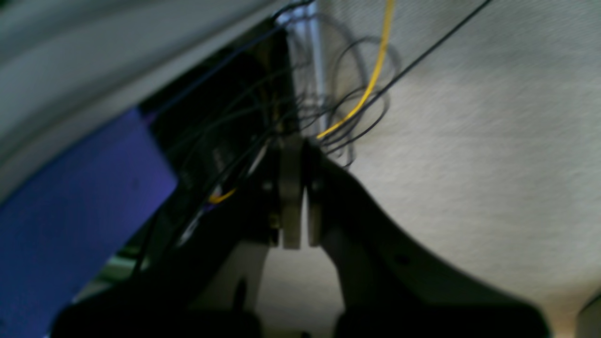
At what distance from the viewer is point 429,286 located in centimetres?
5.0

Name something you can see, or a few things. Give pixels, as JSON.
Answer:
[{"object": "yellow cable", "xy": [373, 80]}]

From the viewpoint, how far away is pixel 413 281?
0.051 metres

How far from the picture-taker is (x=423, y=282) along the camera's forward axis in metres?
0.051

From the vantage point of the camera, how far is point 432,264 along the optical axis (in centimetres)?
5.6
